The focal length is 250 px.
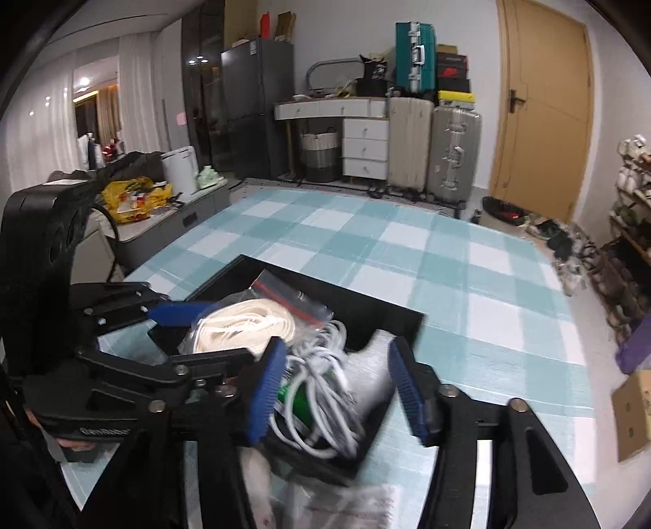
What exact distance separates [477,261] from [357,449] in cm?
34.1

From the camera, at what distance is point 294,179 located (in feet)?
7.011

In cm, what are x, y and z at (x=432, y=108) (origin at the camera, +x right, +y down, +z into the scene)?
(64.5, -118.2, 131.3)

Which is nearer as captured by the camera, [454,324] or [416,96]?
[454,324]

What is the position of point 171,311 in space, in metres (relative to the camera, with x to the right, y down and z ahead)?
(-0.122, 0.021, 0.153)

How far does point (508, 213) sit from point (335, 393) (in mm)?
1262

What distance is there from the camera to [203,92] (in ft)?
6.058

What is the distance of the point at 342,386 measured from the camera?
0.131 m

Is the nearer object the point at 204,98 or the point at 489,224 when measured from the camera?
the point at 489,224

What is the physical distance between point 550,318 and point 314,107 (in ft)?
6.629

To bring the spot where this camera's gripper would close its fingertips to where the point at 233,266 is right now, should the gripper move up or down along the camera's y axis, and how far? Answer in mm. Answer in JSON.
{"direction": "up", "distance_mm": 51}

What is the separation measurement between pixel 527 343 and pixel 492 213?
939 mm

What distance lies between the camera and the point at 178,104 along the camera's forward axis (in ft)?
6.586

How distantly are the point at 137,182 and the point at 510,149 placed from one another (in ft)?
8.427

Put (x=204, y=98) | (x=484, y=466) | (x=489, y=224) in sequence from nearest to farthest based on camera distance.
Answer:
(x=484, y=466) < (x=489, y=224) < (x=204, y=98)

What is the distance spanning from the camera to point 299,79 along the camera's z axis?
1.831 m

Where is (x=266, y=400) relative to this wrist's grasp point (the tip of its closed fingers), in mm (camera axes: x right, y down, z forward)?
(-27, 6, -48)

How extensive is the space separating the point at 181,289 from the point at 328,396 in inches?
10.99

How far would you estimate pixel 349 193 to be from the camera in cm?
182.3

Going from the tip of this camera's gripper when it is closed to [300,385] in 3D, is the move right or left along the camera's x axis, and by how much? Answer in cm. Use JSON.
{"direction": "left", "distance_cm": 2.3}

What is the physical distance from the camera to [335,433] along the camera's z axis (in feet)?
0.363

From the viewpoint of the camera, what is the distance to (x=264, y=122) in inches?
70.82

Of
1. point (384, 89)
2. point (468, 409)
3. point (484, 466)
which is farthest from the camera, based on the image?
point (384, 89)

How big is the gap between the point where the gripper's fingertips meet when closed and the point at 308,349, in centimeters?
4.0

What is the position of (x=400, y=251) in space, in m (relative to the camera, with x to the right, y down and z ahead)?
(0.095, -0.046, 0.367)

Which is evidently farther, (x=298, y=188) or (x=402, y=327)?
(x=298, y=188)

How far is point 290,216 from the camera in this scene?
464mm
